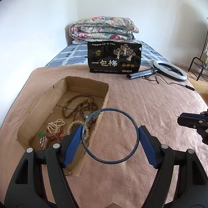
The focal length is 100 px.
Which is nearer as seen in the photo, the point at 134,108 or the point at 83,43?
the point at 134,108

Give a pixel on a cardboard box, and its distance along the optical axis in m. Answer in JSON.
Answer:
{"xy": [83, 82], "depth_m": 0.314}

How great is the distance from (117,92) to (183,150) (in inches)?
11.86

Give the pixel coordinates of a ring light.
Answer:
(170, 71)

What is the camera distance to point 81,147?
0.697 ft

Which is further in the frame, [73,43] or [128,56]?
[73,43]

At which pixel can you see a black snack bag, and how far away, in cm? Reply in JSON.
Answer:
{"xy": [115, 57], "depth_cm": 39.1}

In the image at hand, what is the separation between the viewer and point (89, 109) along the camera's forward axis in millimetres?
288

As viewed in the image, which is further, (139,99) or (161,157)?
(139,99)

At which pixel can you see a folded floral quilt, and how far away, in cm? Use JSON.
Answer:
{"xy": [102, 29], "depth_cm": 81.5}

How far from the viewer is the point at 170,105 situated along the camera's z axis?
1.024 feet

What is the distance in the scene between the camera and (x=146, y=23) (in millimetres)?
1037

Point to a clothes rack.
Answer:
(202, 66)

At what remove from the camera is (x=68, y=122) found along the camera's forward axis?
0.856ft

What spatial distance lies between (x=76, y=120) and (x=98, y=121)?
0.259ft

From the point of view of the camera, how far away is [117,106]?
310 mm

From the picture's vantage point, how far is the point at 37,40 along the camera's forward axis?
0.41m

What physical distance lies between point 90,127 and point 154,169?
195mm

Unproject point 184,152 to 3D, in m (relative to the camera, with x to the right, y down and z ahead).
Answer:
(0.072, 0.046, 0.060)

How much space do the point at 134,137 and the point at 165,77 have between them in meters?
0.41

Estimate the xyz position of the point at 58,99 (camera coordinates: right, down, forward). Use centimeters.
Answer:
(-15.3, -1.4, 31.2)

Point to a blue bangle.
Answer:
(131, 119)

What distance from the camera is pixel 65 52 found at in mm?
732
